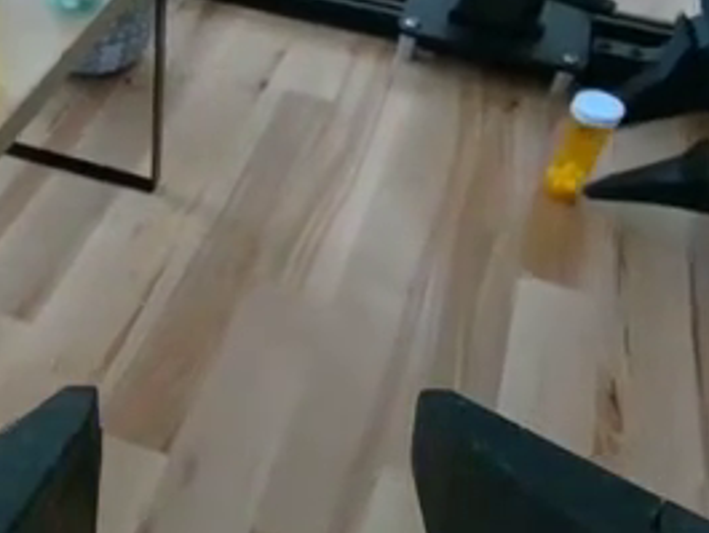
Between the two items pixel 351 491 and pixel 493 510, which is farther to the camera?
pixel 351 491

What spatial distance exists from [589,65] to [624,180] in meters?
0.157

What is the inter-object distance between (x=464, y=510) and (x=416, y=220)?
16.33 inches

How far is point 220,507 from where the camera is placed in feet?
1.176

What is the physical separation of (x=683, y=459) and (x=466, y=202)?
0.183 metres

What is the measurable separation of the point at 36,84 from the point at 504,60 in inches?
15.17

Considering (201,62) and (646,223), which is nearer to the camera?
(646,223)

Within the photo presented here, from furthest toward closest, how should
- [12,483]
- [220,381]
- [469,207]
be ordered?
[469,207] → [220,381] → [12,483]

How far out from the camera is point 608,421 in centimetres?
42.9

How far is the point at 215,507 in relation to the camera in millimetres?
358

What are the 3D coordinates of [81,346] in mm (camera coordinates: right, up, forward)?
(-132, -39, 403)

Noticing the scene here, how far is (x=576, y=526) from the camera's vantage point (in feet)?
0.247

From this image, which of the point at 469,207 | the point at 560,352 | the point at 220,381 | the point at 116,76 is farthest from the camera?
the point at 116,76

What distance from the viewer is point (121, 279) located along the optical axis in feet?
1.437

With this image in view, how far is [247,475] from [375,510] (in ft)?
0.184

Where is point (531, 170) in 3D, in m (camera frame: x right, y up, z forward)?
(0.104, 0.058, 0.556)

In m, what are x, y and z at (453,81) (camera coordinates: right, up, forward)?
(0.064, 0.125, 0.612)

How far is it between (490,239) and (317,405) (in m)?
0.157

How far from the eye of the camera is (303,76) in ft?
1.943

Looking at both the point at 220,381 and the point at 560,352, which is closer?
the point at 220,381

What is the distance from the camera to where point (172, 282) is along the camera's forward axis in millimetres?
443

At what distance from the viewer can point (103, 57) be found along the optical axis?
1.775 feet

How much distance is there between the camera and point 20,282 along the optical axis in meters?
0.424
